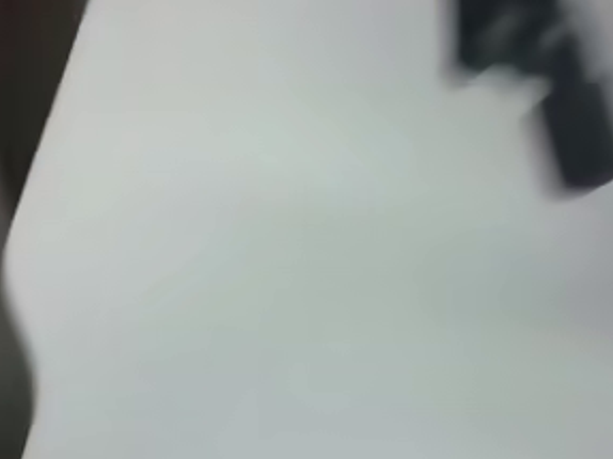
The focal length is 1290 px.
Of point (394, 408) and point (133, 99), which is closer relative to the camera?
point (394, 408)

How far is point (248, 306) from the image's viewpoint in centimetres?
36.9

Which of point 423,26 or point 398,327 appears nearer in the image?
point 398,327

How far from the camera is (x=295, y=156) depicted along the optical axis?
1.314ft

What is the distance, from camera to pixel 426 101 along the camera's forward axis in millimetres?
412

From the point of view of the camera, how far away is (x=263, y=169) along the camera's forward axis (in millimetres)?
398

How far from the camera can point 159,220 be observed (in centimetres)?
38.7

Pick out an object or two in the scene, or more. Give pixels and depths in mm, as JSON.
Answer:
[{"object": "white table", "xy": [473, 451], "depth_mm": 340}]

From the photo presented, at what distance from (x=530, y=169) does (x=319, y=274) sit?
74 millimetres

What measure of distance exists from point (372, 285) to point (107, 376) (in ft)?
0.262

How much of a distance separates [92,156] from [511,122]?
0.426ft

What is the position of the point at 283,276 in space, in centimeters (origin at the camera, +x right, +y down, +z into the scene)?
(-0.7, 1.4, 37.5)

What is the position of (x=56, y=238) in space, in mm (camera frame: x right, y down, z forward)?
(-74, 3, 385)

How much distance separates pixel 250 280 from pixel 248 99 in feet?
0.229

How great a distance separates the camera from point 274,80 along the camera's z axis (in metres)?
0.419

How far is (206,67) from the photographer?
42.4 cm

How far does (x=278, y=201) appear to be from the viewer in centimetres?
39.1
